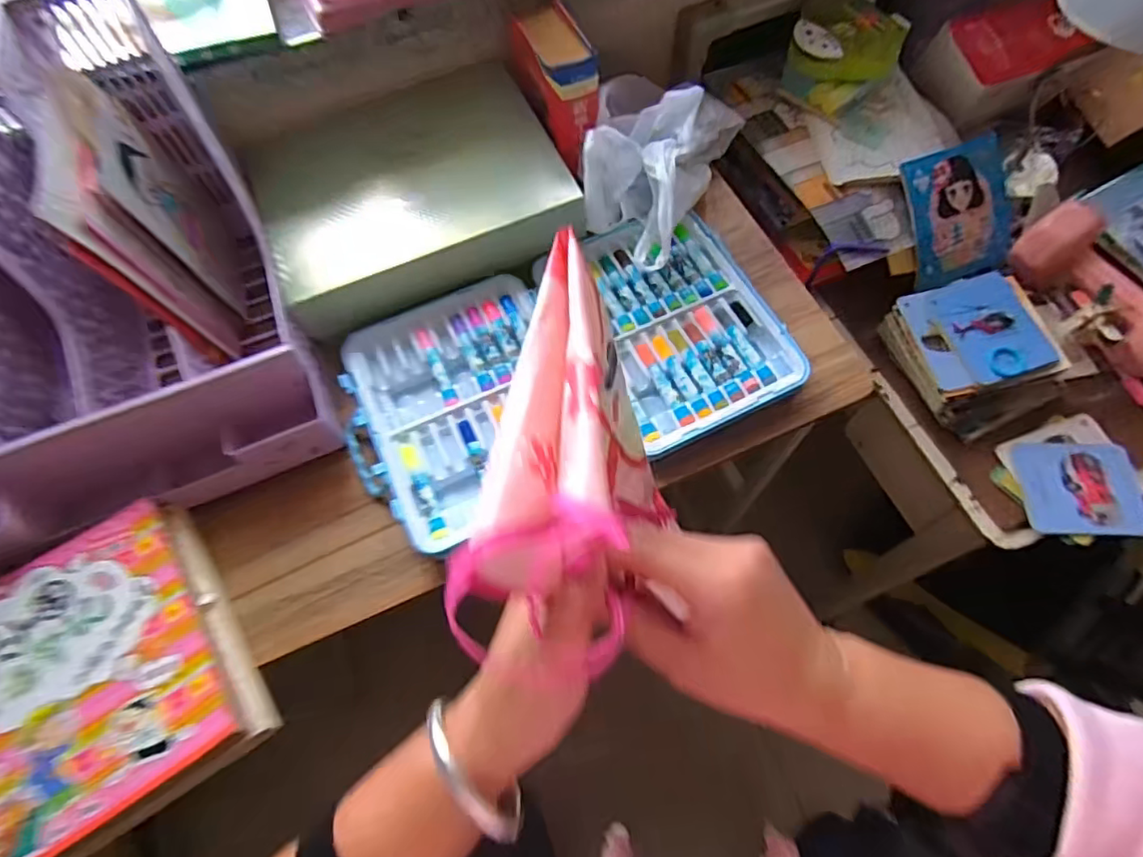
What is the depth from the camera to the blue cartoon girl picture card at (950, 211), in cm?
72.0
